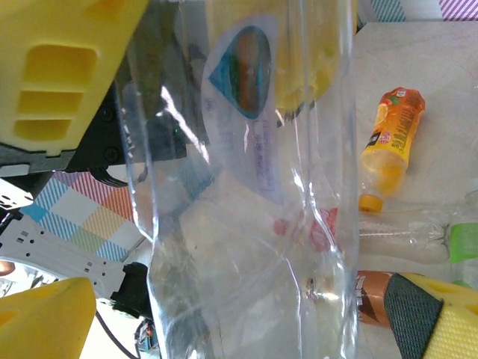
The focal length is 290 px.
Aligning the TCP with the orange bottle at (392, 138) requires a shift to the right.
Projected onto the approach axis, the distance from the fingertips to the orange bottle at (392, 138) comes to 325 mm.
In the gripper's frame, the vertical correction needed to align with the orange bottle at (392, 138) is 55 mm down.
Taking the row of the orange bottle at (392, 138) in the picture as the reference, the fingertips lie below it.
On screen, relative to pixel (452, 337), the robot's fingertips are higher.
